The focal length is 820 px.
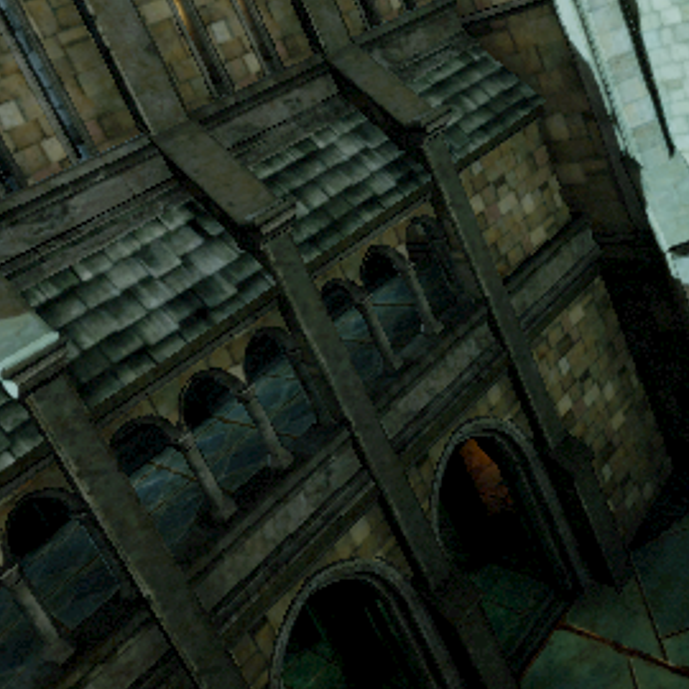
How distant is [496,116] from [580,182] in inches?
96.5

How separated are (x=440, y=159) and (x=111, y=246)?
4968 millimetres

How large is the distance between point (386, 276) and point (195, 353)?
30.9ft

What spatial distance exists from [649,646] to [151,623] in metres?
8.17

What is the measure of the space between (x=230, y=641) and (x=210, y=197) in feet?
17.8

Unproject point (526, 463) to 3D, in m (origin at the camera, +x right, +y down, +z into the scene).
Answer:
(3.24, 1.96, 14.53)

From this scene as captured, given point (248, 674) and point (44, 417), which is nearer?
point (44, 417)

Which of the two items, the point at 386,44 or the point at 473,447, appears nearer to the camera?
the point at 386,44

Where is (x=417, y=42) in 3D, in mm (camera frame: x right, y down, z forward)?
(1301, -5420, 13833)

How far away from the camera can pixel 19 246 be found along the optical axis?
1049 cm

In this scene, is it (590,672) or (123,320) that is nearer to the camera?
(123,320)

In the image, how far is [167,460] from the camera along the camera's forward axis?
52.7ft

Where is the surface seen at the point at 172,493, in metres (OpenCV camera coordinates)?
(-2.73, 2.29, 14.81)

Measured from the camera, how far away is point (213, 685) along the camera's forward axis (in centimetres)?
1090

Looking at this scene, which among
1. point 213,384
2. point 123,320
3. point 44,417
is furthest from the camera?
point 213,384

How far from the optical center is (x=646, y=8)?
38.5 ft

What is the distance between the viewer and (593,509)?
14636 millimetres

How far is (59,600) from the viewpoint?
13.5 m

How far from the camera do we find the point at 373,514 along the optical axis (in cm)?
1251

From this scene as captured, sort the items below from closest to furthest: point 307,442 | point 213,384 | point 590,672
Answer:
point 307,442
point 590,672
point 213,384

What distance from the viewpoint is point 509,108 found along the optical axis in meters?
13.6

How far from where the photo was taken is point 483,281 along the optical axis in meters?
13.2

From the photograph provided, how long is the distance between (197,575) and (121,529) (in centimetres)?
128
